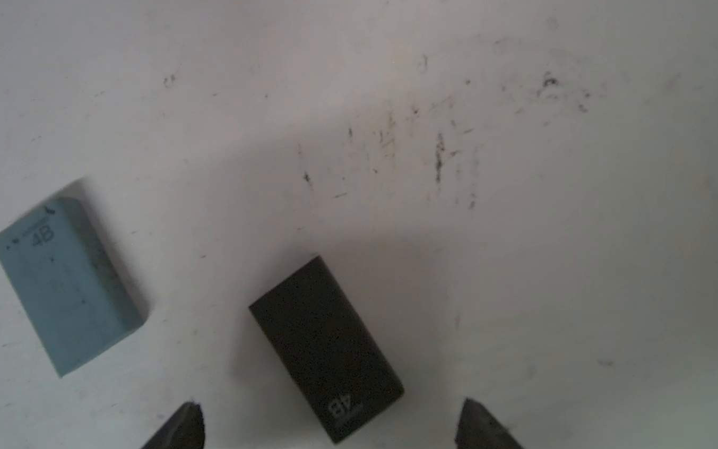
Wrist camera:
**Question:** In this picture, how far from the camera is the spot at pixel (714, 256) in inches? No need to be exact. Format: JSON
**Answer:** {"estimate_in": 5}

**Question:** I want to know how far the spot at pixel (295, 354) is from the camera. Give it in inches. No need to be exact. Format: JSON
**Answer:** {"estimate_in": 4}

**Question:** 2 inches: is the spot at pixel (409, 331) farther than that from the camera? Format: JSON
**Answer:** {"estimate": true}

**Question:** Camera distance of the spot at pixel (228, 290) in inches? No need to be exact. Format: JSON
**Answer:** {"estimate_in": 4}

